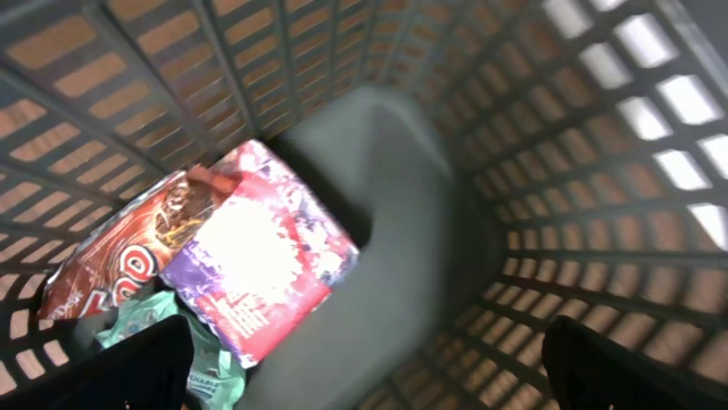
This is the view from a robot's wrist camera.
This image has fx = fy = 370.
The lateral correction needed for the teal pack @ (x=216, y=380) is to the left.
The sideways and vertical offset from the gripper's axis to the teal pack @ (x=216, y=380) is 4 inches left and 6 inches down.
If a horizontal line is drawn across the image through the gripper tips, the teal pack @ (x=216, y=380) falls below it.
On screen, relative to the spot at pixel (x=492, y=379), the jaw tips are higher.
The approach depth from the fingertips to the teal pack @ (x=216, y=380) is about 5 inches.
